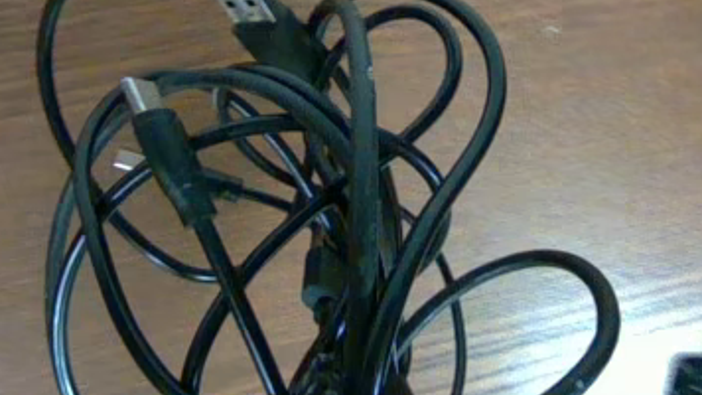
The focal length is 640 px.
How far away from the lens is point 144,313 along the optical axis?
279 mm

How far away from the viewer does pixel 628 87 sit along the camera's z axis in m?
0.329

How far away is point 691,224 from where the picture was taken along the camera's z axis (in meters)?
0.341

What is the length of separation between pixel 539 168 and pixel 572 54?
0.202 feet

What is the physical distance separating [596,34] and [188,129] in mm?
210

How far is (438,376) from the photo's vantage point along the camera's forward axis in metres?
0.310

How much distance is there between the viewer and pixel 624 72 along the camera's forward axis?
0.328m

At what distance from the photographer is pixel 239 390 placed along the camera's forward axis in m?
0.289

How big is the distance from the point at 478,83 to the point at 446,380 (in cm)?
14.5

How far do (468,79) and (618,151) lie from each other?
3.59 inches

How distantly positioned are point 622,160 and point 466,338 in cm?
12.4

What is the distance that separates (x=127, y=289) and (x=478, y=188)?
0.167 m

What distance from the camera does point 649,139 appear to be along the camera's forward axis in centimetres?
33.3

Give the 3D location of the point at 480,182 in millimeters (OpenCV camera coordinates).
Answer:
(63, -7, 312)

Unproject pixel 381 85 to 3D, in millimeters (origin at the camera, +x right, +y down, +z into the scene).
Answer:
(15, -52, 299)

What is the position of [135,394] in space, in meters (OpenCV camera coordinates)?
(-0.092, 0.084, 0.279)

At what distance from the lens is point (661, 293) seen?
1.109 ft

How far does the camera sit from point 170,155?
123 millimetres
